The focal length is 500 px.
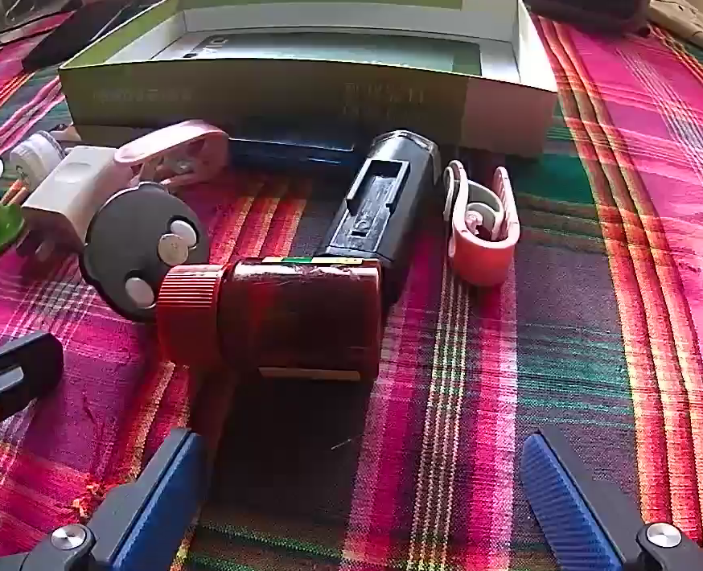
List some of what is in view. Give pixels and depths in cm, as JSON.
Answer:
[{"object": "red-capped bottle", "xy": [275, 314], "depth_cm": 11.7}]

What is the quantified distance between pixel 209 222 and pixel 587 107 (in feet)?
0.69

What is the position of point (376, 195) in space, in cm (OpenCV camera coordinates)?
(0.8, -2.9, 15.7)

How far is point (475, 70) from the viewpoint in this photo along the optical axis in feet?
0.86

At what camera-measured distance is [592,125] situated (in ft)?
0.75

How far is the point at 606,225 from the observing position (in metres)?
0.18

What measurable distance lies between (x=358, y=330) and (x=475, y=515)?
54 millimetres

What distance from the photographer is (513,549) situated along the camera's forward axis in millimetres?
102

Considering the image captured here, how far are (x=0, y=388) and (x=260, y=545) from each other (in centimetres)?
7.9

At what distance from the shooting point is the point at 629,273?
16.0 centimetres

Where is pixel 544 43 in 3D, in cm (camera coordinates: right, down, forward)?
(13.8, -17.7, 31.0)

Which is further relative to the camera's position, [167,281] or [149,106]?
[149,106]

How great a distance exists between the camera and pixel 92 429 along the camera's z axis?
0.12 metres

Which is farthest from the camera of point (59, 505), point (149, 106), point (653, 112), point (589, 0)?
point (589, 0)

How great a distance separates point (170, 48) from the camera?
30.6 cm

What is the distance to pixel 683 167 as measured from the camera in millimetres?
209

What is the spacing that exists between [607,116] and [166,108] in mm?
232

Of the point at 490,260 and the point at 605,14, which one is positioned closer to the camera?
the point at 490,260
